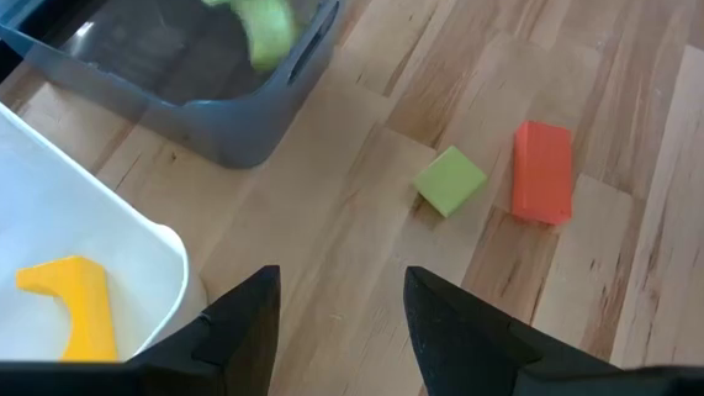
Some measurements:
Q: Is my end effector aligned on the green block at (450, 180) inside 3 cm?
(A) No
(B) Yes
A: A
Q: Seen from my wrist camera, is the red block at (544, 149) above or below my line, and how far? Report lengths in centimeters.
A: Up 1.1 cm
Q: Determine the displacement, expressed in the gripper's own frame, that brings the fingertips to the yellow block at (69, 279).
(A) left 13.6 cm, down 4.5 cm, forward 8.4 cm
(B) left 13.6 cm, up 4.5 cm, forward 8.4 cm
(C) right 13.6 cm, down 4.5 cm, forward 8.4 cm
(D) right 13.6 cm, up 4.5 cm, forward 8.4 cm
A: A
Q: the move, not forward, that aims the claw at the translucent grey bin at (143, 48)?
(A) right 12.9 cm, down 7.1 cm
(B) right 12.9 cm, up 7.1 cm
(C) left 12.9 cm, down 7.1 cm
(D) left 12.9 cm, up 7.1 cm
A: D
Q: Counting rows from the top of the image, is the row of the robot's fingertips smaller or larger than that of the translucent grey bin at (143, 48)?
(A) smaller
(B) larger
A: B
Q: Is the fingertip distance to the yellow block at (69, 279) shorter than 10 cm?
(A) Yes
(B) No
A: B
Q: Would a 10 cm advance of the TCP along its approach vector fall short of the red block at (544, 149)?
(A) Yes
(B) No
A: A
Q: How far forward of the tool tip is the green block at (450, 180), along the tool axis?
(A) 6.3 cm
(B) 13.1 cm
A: B
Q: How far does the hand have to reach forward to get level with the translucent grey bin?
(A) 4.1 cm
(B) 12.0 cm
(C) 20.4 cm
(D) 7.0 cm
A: C
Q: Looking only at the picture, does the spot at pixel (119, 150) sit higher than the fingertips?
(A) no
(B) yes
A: B
